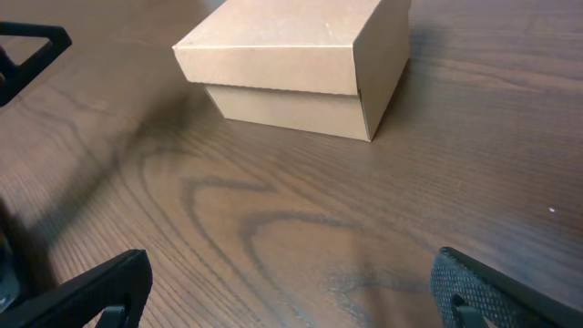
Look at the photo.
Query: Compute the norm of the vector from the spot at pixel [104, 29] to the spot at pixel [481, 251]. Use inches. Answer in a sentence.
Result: distance from the spot at pixel [104, 29] to the spot at pixel [481, 251] is roughly 41.7 in
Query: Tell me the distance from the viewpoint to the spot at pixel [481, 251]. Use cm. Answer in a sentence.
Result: The distance between the lens and the spot at pixel [481, 251] is 19.1 cm.
